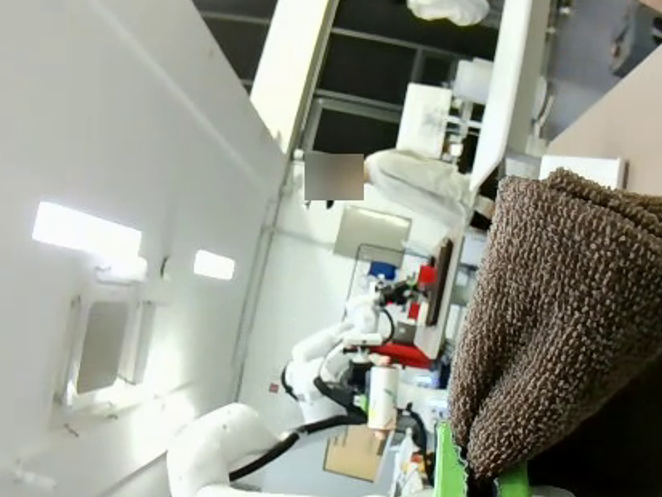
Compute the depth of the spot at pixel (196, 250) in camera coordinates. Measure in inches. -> 170.2 in, roughly.
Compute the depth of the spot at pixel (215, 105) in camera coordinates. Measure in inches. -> 162.1 in, roughly.
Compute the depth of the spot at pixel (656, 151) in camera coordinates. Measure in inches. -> 22.8 in, roughly.
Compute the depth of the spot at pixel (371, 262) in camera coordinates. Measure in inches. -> 253.4 in, roughly.
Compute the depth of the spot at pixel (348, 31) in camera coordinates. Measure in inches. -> 250.5 in, roughly.
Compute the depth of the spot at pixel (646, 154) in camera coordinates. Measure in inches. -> 23.8 in, roughly.
